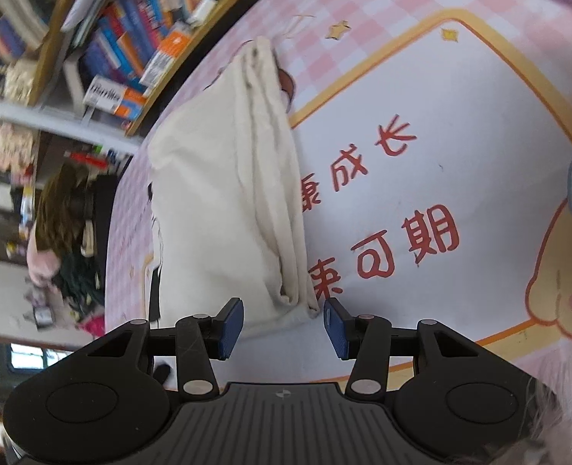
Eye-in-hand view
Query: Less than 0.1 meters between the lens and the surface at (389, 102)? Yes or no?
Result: No.
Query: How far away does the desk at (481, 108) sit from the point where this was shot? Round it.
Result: About 0.12 meters.
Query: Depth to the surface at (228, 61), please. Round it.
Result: About 0.36 meters.
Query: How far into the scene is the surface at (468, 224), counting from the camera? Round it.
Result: About 0.12 meters.
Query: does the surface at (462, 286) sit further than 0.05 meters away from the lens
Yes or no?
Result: Yes.
